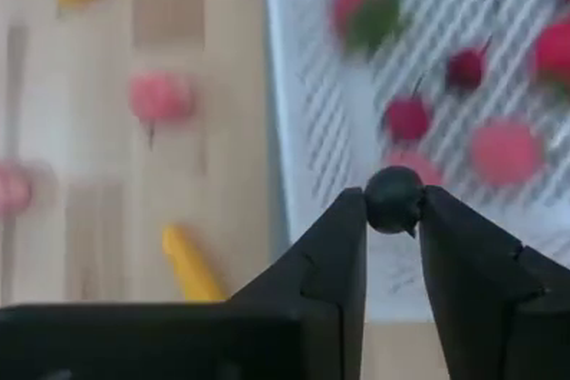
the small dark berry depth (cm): 9.8
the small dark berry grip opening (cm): 1.2
